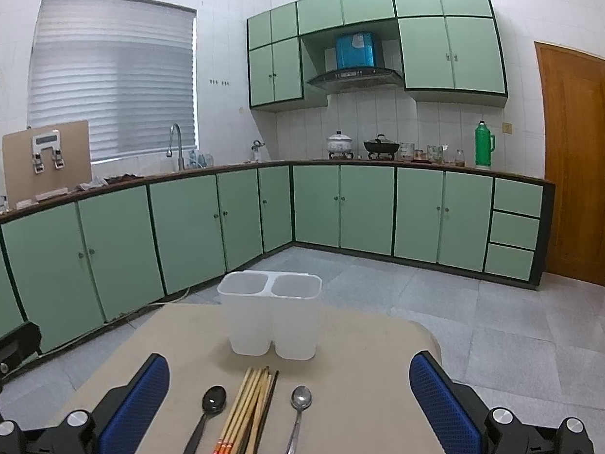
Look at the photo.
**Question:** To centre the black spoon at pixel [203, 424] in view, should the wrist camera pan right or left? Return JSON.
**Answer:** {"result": "left"}

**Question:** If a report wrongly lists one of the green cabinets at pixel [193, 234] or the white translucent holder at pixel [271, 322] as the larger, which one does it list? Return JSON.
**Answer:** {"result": "the white translucent holder"}

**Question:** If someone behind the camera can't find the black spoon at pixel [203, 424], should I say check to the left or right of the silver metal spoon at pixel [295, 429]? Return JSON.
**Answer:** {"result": "left"}

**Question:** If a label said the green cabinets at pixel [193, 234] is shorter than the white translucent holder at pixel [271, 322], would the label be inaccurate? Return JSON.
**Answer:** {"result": "yes"}

